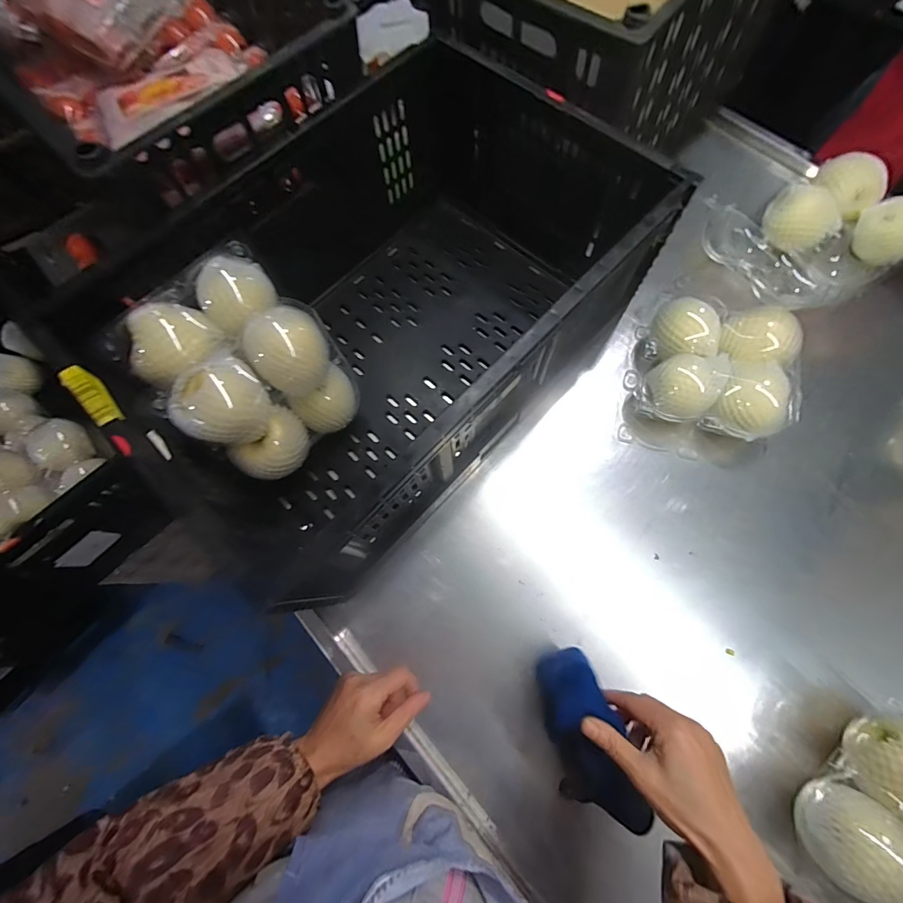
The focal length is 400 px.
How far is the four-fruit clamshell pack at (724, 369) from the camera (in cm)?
54.0
